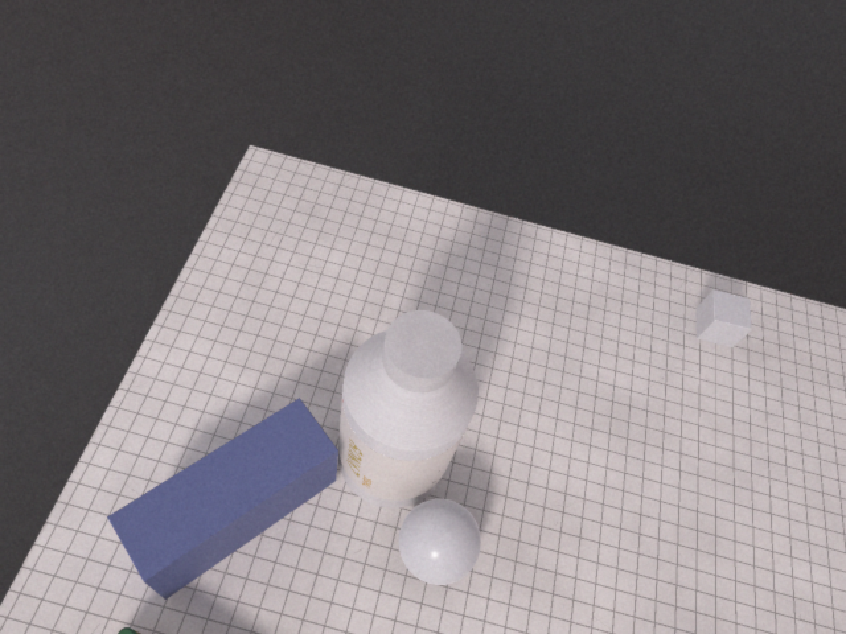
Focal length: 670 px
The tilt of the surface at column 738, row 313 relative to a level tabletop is 0°.
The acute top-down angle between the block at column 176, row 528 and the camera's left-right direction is 38°.
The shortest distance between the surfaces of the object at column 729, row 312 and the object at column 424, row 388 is 18 centimetres.
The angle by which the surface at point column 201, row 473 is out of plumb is 90°.
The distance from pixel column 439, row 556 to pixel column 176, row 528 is 12 centimetres.
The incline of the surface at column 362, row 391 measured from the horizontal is 57°.
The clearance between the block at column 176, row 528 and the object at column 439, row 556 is 4 centimetres.
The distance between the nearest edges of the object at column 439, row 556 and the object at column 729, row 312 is 20 centimetres.
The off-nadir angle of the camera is 32°.
